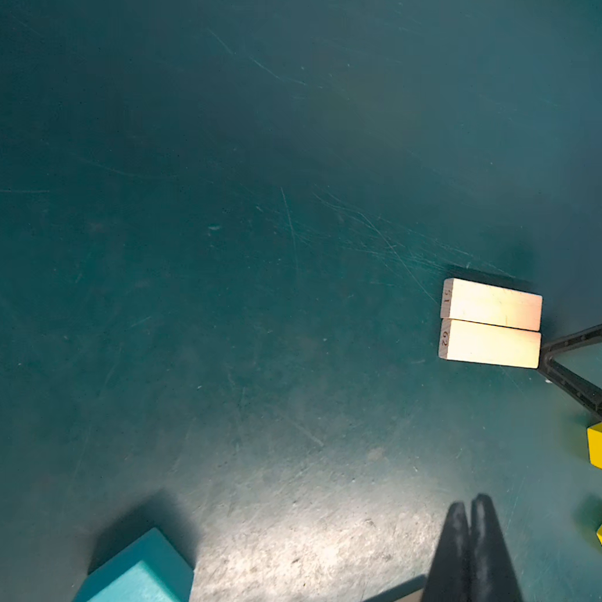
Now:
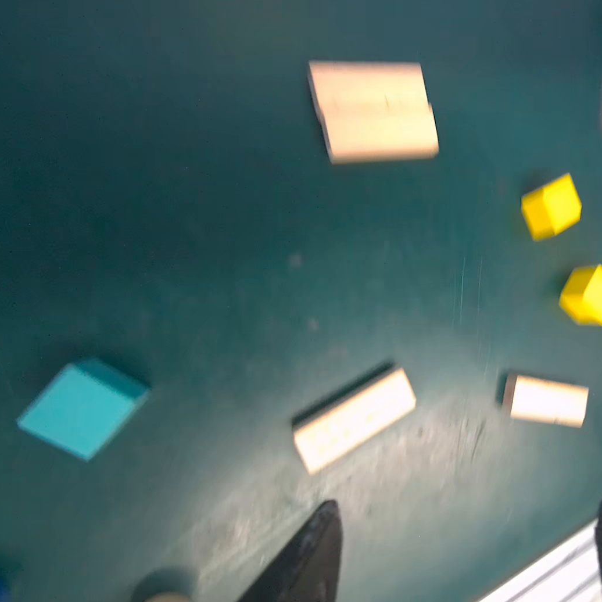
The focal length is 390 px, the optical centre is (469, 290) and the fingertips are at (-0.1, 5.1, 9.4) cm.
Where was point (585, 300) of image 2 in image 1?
out of view
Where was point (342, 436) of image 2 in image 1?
out of view
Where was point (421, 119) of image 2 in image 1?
[529, 343]
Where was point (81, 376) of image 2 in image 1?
[138, 560]
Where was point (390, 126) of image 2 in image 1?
[502, 343]
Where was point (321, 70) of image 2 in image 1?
[460, 283]
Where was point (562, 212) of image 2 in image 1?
out of view
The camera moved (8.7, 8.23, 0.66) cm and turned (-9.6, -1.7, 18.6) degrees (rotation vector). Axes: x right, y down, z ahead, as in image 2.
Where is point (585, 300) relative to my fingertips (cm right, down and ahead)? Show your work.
In image 1: out of view, so can't triangulate
Depth ≈ 32.1 cm
Right of the camera = (x - centre x) × depth / focal length = (585 - 469) × 32.1 / 390 = 9.5 cm
Down from the camera = (y - centre y) × depth / focal length = (300 - 290) × 32.1 / 390 = 0.8 cm
Offset = (right, down, depth) - fingertips = (9.5, 0.8, 32.1) - (-0.1, 5.1, 9.4) = (9.6, -4.3, 22.7) cm
If I closed now, would that point be between the fingertips? no
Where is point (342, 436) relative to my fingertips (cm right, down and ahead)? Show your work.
In image 1: out of view, so can't triangulate
Depth ≈ 24.5 cm
Right of the camera ≈ -7.9 cm
Down from the camera ≈ 8.5 cm
Offset = (right, down, depth) - fingertips = (-7.9, 8.5, 24.5) - (-0.1, 5.1, 9.4) = (-7.8, 3.4, 15.1) cm
If I closed now, would that point be between the fingertips? no
